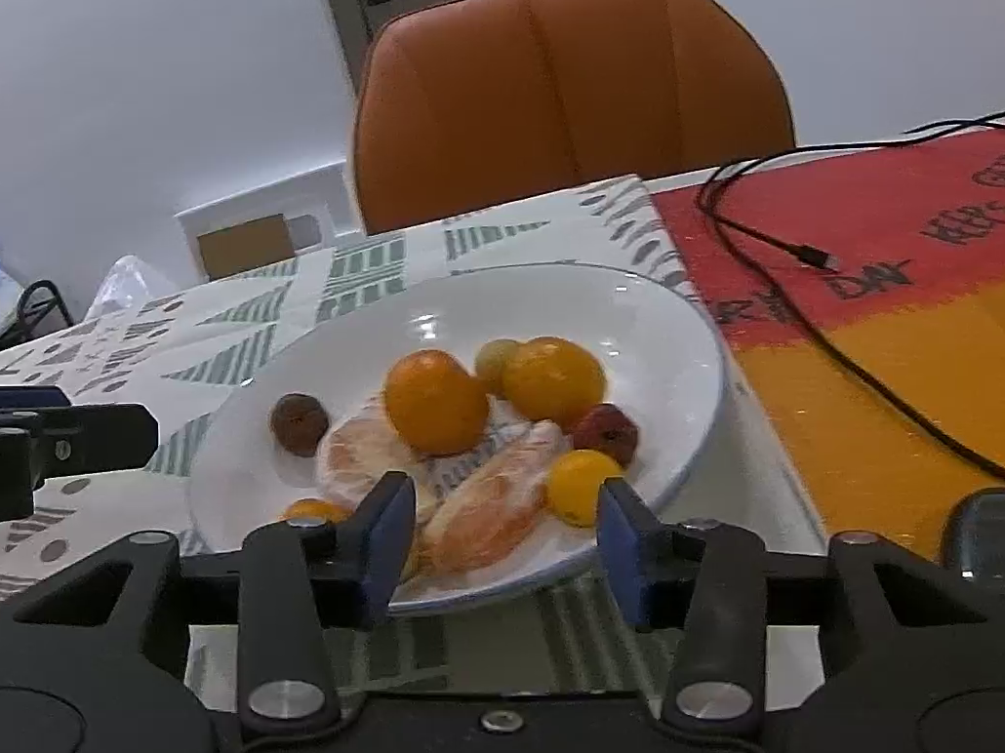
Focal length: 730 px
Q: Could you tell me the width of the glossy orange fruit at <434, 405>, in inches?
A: 1.8 in.
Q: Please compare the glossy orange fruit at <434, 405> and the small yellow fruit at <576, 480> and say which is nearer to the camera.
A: The small yellow fruit.
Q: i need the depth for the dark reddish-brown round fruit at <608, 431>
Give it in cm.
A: 25.0 cm.
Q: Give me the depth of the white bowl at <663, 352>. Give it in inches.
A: 11.0 in.
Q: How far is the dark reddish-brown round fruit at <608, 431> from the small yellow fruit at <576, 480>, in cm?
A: 2.5 cm.
